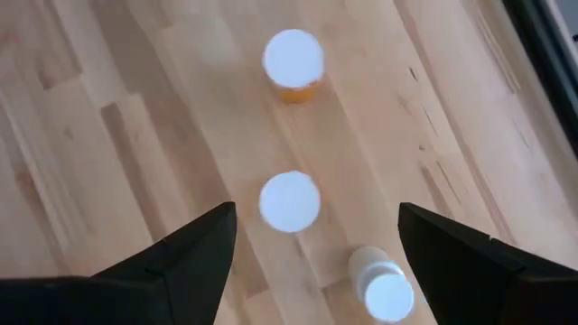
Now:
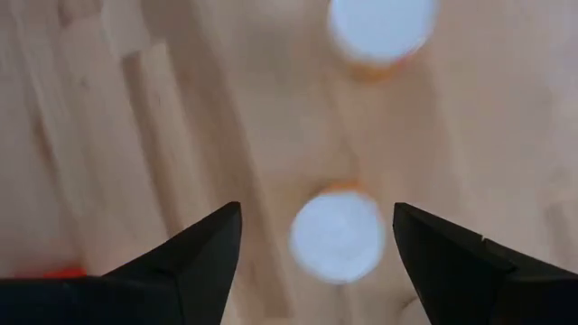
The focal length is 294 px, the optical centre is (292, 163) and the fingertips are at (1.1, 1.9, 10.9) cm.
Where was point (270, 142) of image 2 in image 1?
[233, 157]
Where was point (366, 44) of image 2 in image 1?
[289, 78]
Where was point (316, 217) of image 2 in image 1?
[274, 189]
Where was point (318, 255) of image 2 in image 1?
[277, 215]
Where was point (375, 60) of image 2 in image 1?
[298, 88]
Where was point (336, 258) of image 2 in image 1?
[290, 213]
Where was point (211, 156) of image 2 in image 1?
[188, 175]
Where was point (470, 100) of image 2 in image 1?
[362, 108]
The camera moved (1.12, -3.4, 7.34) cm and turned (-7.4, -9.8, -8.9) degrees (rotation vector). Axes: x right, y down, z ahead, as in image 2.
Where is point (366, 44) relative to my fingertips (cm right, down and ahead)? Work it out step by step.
Same point in image 1: (289, 78)
Lens distortion: small, but there's too little parallax to triangulate reliably
Depth by eye ≈ 12.9 cm
Right of the camera = (x − centre x) × depth / focal length = (366 − 292) × 12.9 / 294 = 3.2 cm
Down from the camera = (y − centre y) × depth / focal length = (44 − 163) × 12.9 / 294 = -5.2 cm
Offset = (right, down, depth) − fingertips = (3.2, -5.2, 12.9) − (1.1, 1.9, 10.9) = (2.1, -7.1, 2.0) cm
Would the fingertips close on that exact spot? no
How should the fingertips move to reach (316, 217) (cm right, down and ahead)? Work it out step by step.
Same point in image 1: (274, 189)
Lens distortion: small
Corrected for the turn = (274, 189) rotated by (7.4, 9.8, 8.9) degrees = (323, 152)
Disparity in y = 152 − 217 = -65 px
Pixels from centre = 152 − 163 = -11 px
Depth = (focal length × move down − pixels from centre × move ahead) / disparity = (294 × (-3.4) − (-11) × 7.34) / (-65) = (-999.6 − (-80.74)) / (-65) = -918.86 / (-65) = 14.1 cm
Right of the camera = (x − centre x) × depth / focal length = (316 − 292) × 14.1 / 294 = 1.2 cm
Down from the camera = (y − centre y) × depth / focal length = (217 − 163) × 14.1 / 294 = 2.6 cm
Offset = (right, down, depth) − fingertips = (1.2, 2.6, 14.1) − (1.1, 1.9, 10.9) = (0.1, 0.7, 3.2) cm
Would the fingertips close on that exact spot? no
